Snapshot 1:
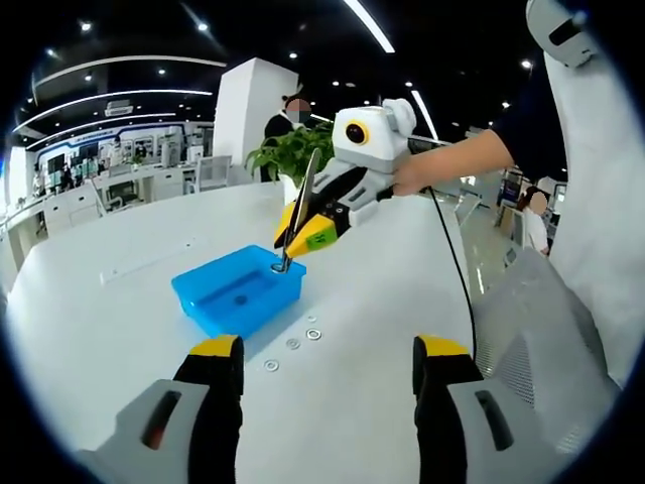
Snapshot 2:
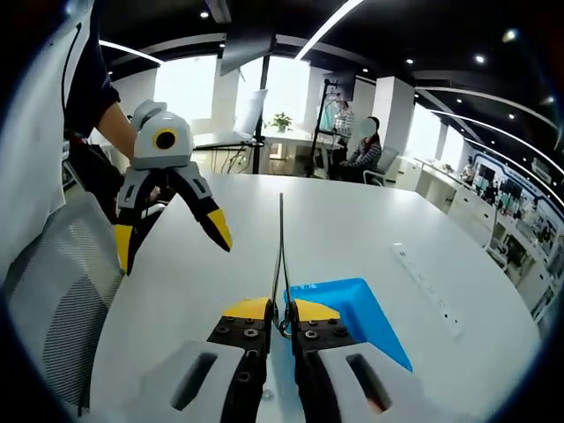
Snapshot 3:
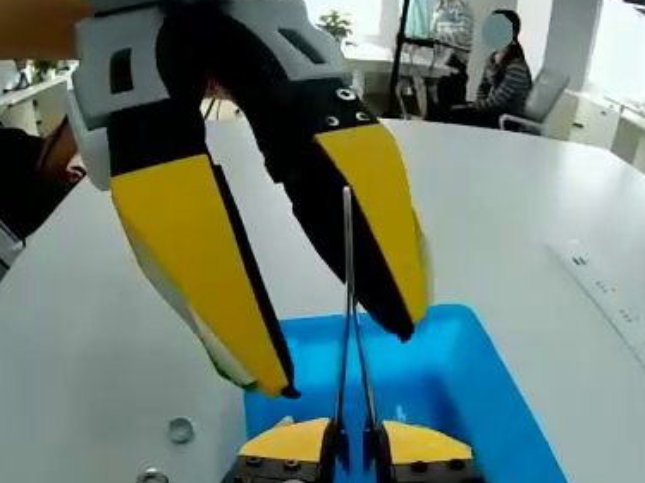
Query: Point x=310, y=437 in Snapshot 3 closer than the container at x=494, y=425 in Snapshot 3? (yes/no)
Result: Yes
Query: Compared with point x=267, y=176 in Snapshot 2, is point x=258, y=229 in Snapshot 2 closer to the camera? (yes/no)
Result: Yes
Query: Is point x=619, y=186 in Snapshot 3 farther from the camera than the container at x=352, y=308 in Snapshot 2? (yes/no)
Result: Yes
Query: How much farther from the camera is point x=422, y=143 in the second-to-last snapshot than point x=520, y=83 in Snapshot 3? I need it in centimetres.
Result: 212.3 cm
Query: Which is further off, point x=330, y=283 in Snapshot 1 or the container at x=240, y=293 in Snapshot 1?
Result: Point x=330, y=283 in Snapshot 1
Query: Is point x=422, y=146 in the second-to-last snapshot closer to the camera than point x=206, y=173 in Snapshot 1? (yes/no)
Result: No
